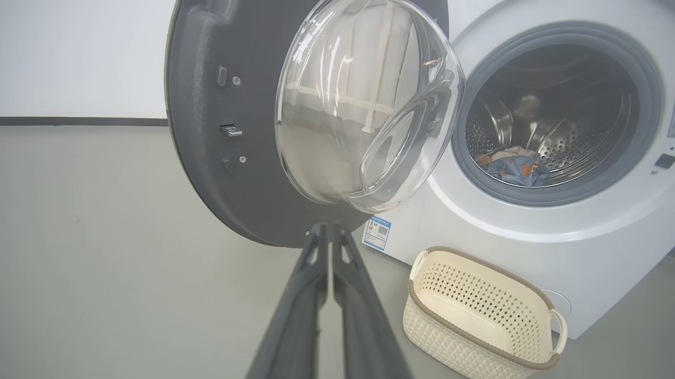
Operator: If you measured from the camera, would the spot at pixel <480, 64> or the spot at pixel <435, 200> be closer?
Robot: spot at pixel <480, 64>
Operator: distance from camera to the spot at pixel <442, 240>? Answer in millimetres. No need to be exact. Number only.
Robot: 624
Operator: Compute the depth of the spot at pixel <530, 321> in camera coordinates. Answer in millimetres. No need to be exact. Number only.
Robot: 531
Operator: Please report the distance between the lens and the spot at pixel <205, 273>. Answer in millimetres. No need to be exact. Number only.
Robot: 637
